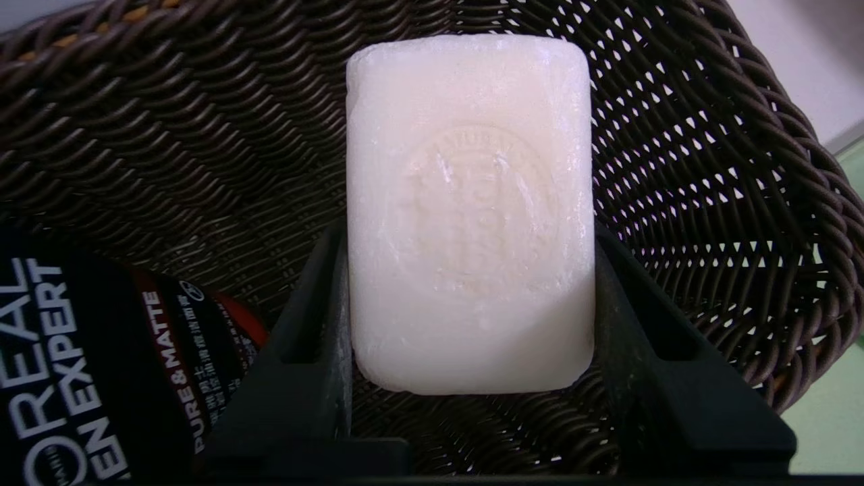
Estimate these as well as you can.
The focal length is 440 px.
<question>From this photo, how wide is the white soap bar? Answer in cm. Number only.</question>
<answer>6.0</answer>
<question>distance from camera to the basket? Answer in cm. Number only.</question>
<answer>14.6</answer>
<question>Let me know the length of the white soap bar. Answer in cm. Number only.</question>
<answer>8.7</answer>
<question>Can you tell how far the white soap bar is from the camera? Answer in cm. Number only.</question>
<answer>10.4</answer>
